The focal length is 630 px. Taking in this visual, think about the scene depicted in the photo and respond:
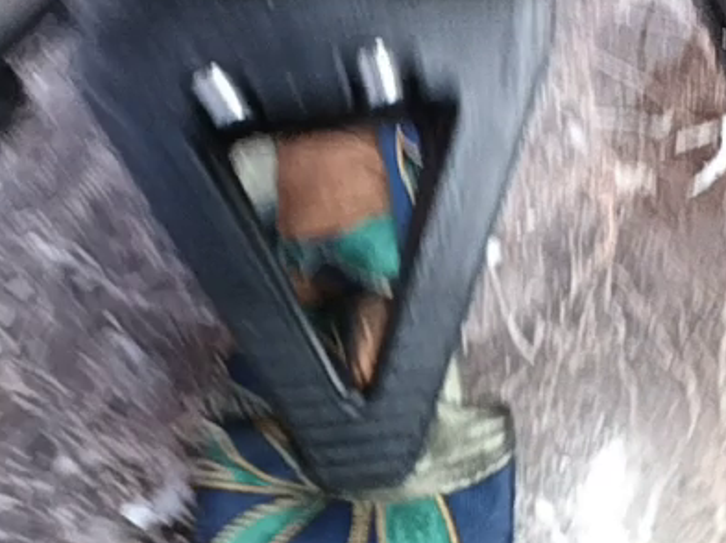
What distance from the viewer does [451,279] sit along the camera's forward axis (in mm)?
89

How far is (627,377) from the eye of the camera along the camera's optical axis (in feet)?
0.534

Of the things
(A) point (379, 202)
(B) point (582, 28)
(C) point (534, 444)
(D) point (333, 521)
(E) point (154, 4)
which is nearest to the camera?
(E) point (154, 4)

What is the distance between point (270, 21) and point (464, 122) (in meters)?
0.028

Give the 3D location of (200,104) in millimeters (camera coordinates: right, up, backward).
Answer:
(-21, 22, -80)

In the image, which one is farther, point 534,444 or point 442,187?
point 534,444

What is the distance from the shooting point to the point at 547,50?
0.260ft

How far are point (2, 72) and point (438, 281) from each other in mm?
84

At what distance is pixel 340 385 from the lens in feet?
0.308

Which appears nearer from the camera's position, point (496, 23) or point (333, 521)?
point (496, 23)

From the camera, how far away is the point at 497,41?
0.079 m

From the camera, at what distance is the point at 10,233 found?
0.194 meters

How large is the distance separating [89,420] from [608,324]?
0.146 meters

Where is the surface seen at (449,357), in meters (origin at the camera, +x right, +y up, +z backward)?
(0.013, -0.013, -0.093)

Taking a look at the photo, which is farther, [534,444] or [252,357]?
[534,444]

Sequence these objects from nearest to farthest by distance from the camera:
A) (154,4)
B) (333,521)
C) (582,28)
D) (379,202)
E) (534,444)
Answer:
(154,4)
(333,521)
(534,444)
(379,202)
(582,28)

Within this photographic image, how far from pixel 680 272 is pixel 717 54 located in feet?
0.474

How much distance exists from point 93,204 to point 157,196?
0.135m

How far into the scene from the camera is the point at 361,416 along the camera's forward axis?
0.094 m

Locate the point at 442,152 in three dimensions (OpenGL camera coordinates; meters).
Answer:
(0.011, 0.016, -0.086)

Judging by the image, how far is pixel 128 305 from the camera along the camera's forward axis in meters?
0.176

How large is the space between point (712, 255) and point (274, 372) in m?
0.161

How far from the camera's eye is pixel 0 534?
0.134 m
